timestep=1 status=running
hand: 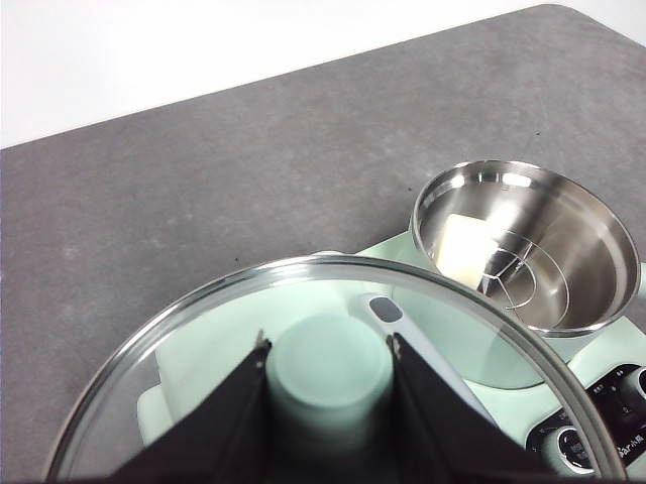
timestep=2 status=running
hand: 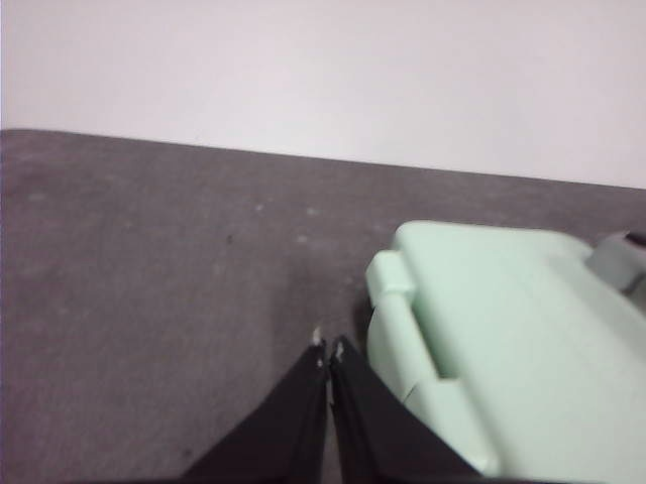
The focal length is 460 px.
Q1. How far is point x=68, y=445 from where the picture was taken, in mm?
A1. Estimated at 257 mm.

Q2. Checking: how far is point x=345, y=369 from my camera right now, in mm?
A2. Approximately 99 mm.

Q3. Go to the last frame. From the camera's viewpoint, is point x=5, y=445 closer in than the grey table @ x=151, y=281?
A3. yep

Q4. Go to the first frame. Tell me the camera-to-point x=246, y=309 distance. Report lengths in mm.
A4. Close to 184 mm.

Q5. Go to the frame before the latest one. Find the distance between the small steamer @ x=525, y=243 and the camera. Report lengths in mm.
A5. Roughly 396 mm from the viewpoint.

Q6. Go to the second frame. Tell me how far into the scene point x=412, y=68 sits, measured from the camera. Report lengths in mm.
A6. The camera is 670 mm from point x=412, y=68.

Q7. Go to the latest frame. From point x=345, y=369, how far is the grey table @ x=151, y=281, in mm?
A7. The distance is about 333 mm.

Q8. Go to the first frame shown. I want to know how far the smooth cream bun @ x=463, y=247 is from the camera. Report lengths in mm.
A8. 349 mm, roughly.

